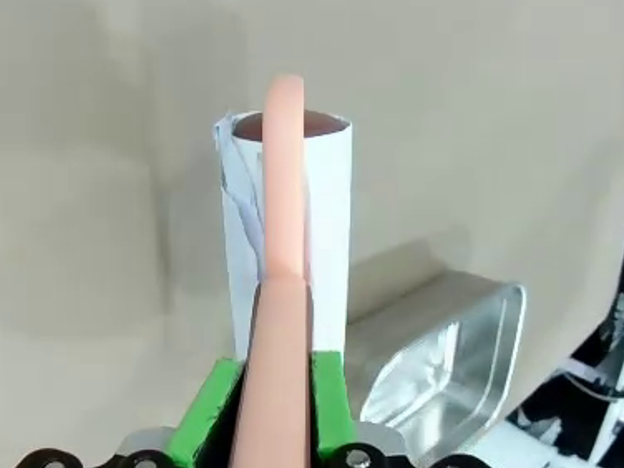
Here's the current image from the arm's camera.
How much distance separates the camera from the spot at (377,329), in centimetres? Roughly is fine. 36 centimetres
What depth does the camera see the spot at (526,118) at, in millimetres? 477 millimetres
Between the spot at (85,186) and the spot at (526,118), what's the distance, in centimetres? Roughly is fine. 38 centimetres
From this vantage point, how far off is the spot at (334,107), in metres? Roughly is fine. 0.31 metres
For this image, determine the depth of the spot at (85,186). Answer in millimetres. 226 millimetres
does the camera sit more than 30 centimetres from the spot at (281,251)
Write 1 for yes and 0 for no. 0
